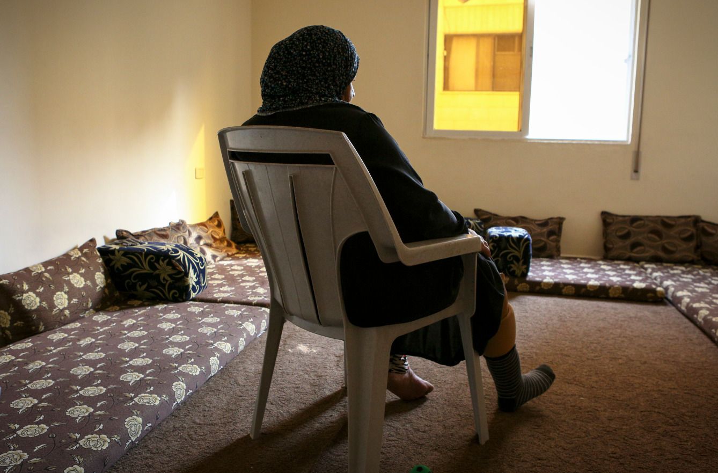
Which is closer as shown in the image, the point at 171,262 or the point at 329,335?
the point at 329,335

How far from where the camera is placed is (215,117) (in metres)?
4.34

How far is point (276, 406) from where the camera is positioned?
80.6 inches

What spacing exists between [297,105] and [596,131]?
3561mm

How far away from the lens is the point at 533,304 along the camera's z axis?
346cm

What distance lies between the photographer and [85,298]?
2640 mm

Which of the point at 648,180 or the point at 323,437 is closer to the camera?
the point at 323,437

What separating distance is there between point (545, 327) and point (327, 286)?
72.9 inches

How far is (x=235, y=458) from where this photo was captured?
5.63ft

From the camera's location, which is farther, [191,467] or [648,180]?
[648,180]

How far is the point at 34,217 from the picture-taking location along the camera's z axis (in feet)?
8.64

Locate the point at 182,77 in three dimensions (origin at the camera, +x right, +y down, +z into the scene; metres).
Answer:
(-1.14, -1.03, 3.83)

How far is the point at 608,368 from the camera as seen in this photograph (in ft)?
8.07

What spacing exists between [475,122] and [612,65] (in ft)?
3.52

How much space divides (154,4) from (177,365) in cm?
235

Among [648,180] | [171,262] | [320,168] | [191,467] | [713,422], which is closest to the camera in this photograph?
[320,168]

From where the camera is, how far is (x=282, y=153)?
1.40 m

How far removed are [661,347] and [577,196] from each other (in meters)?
1.96

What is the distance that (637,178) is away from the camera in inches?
173

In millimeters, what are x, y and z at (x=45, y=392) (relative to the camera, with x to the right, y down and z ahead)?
(-955, 473, 1828)

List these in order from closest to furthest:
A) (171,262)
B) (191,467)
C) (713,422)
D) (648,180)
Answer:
(191,467) → (713,422) → (171,262) → (648,180)

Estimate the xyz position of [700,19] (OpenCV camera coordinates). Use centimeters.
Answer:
(237, -151, 416)

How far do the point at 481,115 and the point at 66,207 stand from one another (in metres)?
3.05
